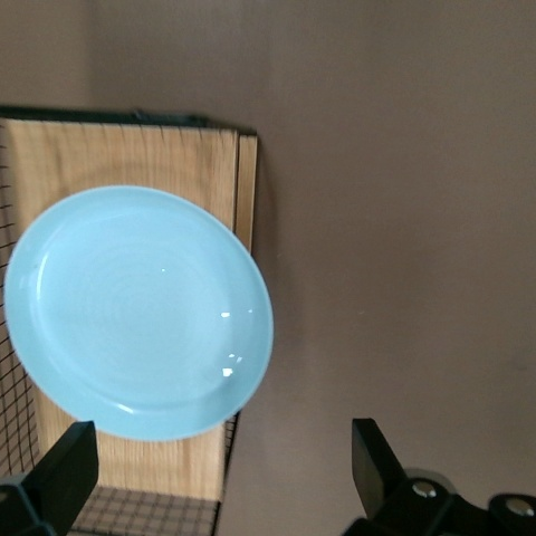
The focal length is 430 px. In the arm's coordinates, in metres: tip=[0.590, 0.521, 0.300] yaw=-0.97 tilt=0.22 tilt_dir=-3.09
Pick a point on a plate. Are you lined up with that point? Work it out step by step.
Plate: at (140, 312)
Where the gripper would land: (256, 306)
Gap right in the picture ≈ -0.079 m
Gap up in the picture ≈ -0.008 m
Picture right, in the arm's axes = (cos(yaw), sin(yaw)) = (cos(-0.97), sin(-0.97)) = (0.565, -0.825)
Picture up, in the arm's axes = (-sin(yaw), cos(yaw)) = (0.825, 0.565)
Move = gap right × picture right + gap up × picture up = -0.079 × (0.565, -0.825) + (-0.008) × (0.825, 0.565) = (-0.051, 0.061) m
Goal = tip + move = (0.590, 0.521) + (-0.051, 0.061) = (0.539, 0.582) m
Distance to move = √((-0.051)² + 0.061²) = 0.080 m
Lined up (within 0.02 m)? 0.080 ≥ 0.02, so no
